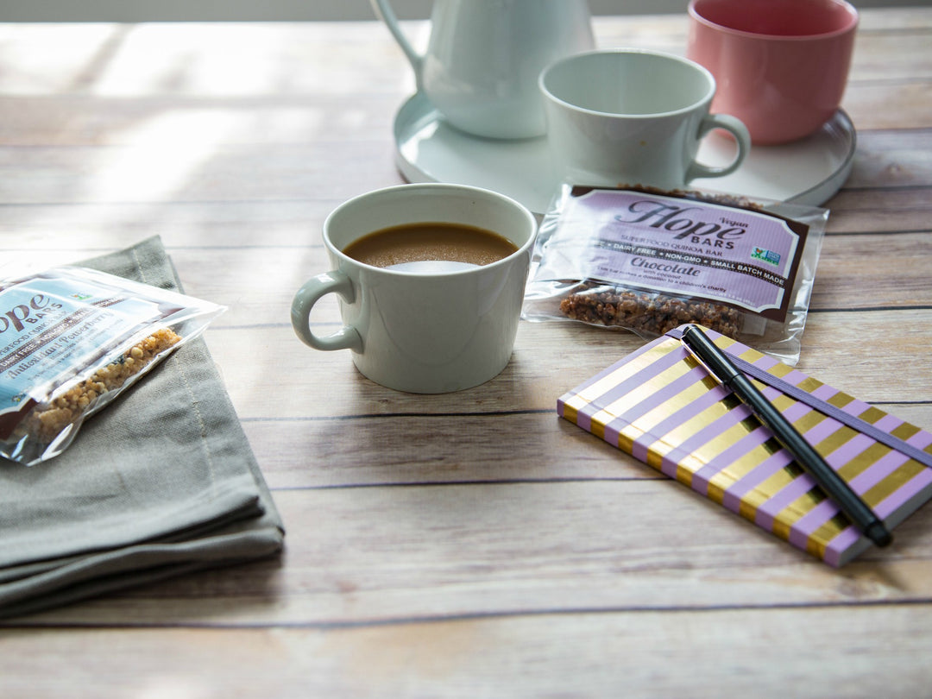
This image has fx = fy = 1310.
How far is the clear plastic wrapper at x=676, y=265 from the saucer at x=539, y=179?
A) 21 centimetres B) 9 centimetres C) 14 centimetres
C
How wide does the white coffee cup at x=422, y=303 measure?
A) 6 centimetres B) 21 centimetres C) 14 centimetres D) 10 centimetres
D
Measure the purple product label at x=685, y=247 for me, longest side.
A) 12 centimetres B) 7 centimetres
A
With the gripper opened to 6 centimetres, will the cup handle at x=313, y=298 fit between the fingers?
A) Yes B) No
A
How far off is the black pen from whoever took this picture?
A) 101 centimetres B) 16 centimetres C) 54 centimetres D) 29 centimetres
C
What distance is the clear plastic wrapper at x=676, y=265 from the camera at?
A) 20 centimetres B) 11 centimetres C) 65 centimetres D) 36 centimetres
C
